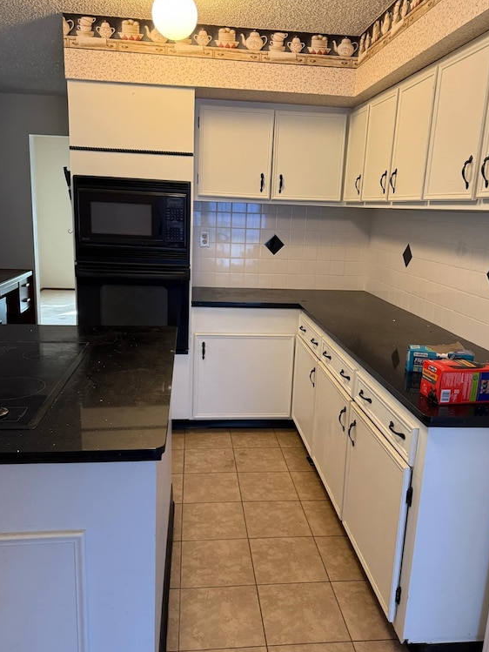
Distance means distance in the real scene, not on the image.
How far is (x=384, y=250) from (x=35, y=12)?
7.79 feet

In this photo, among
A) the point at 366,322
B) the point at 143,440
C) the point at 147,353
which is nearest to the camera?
the point at 143,440

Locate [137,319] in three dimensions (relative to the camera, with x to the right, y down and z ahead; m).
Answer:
(-0.63, -0.04, 3.03)

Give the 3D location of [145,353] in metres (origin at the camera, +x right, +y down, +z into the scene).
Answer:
(-0.36, 0.10, 1.88)

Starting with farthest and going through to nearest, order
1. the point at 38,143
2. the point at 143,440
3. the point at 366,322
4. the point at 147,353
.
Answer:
the point at 38,143 → the point at 366,322 → the point at 147,353 → the point at 143,440

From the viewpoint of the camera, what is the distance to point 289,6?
2426 mm

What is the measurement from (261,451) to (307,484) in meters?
0.44

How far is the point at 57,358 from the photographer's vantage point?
5.84ft

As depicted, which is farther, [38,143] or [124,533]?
[38,143]

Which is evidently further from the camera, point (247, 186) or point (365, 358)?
point (247, 186)

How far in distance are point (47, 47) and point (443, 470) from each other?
3134 millimetres

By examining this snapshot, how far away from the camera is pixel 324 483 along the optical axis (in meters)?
2.53

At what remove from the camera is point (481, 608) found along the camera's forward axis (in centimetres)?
163

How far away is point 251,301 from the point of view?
3.15m

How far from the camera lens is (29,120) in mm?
4364

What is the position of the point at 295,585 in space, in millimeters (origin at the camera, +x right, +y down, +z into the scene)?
(200, 1020, 2017)

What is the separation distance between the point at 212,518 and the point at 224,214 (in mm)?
2006

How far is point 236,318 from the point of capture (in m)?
3.17

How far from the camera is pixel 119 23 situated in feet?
8.81

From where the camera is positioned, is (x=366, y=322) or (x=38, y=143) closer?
(x=366, y=322)

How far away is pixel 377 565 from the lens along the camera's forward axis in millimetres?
1801

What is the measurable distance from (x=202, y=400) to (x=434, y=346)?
1.72 meters

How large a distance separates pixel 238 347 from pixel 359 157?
1344 mm
